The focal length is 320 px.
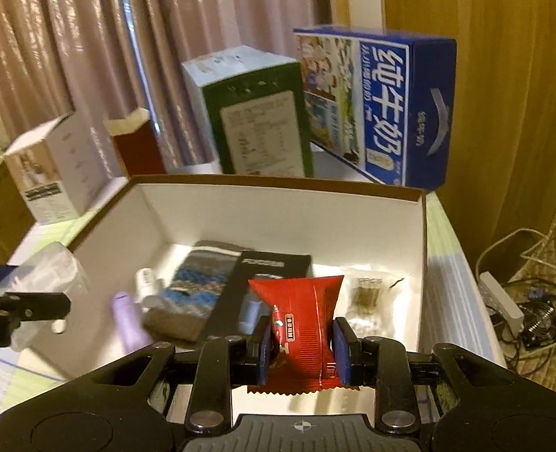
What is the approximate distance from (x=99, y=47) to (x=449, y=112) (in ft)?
4.657

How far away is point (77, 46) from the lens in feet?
3.612

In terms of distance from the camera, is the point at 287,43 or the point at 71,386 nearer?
the point at 71,386

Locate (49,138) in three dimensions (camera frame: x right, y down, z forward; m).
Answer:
(-0.416, -0.163, 0.471)

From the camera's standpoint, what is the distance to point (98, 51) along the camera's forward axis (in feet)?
3.727

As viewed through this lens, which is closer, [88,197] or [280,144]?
[280,144]

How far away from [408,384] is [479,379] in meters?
0.020

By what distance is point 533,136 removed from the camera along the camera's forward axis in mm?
519

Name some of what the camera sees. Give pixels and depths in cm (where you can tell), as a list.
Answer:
- red snack packet (301, 325): 12.9 cm
- purple tube (126, 319): 32.7 cm
- clear case (48, 267)
- shaver box (269, 275)

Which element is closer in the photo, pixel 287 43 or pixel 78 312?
pixel 78 312

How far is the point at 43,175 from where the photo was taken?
1.629ft

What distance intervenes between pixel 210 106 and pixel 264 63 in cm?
9.0

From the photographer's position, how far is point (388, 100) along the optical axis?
0.375m

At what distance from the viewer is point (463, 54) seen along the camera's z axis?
440 mm

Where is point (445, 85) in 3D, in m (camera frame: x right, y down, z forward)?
(0.208, -0.183, 0.349)

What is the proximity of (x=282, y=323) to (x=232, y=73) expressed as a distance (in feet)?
1.071

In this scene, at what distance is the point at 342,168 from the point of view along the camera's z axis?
1.757 feet

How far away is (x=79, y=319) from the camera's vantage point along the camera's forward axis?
1.015 feet
